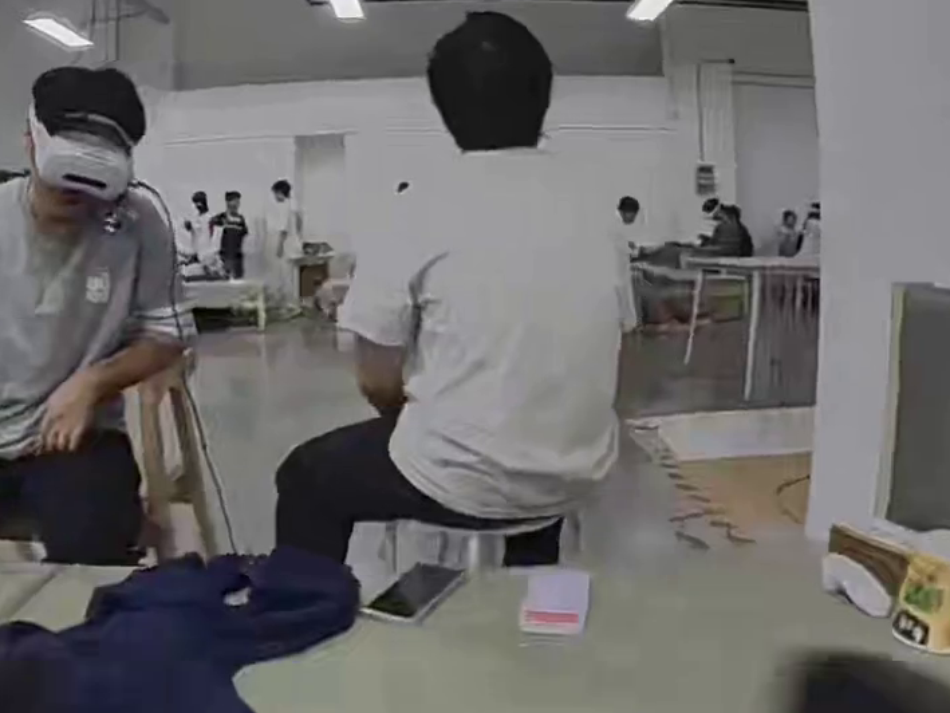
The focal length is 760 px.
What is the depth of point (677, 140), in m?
8.572
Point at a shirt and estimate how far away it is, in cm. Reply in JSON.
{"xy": [496, 278], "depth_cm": 112.4}
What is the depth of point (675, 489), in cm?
263.8
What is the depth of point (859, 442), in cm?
128.7
